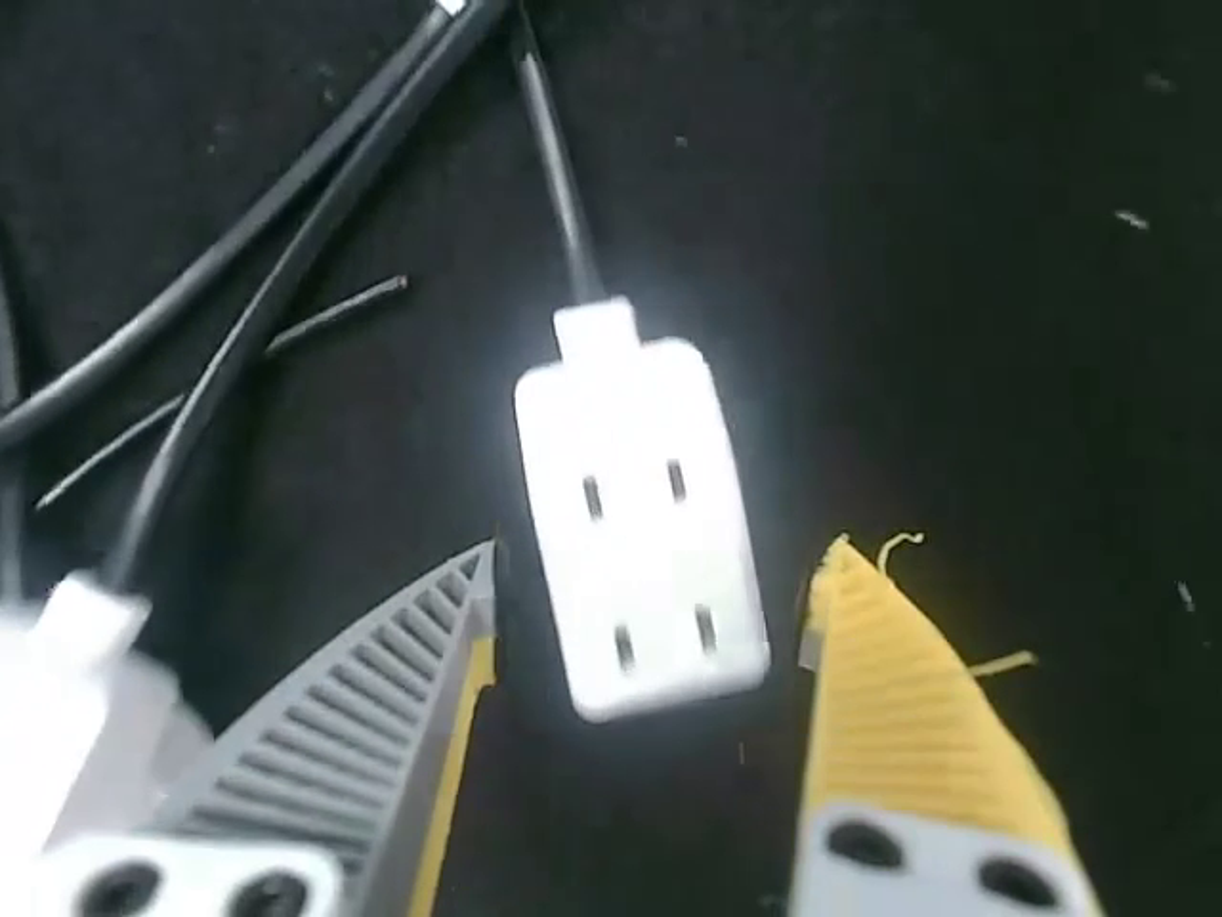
Question: Planning a pinch grasp: is the white corded connector at column 634, row 491 narrower than the 0.7 inches finger gap? Reply YES or NO.
Answer: NO

Question: Next: overall length of the white corded connector at column 634, row 491. (Unit: inches) Roughly is fine. Write numbers in words.
Answer: two inches

Question: From where this photo was taken, how far away is the white corded connector at column 634, row 491? (Unit: inches) Roughly is fine. Write numbers in words.
Answer: five inches

